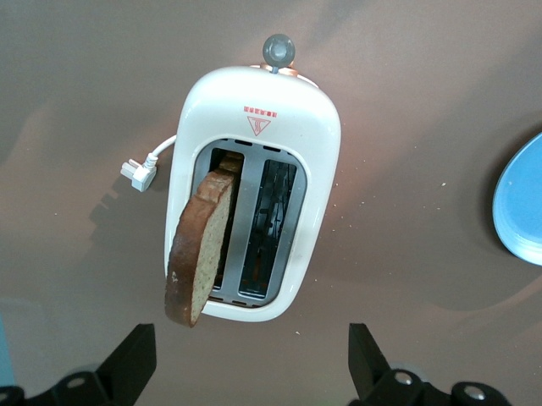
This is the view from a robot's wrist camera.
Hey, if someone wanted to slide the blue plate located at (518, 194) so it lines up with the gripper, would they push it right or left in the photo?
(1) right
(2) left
2
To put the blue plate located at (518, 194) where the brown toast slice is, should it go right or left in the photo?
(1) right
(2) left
2
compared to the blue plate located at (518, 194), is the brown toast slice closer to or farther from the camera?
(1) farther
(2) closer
2
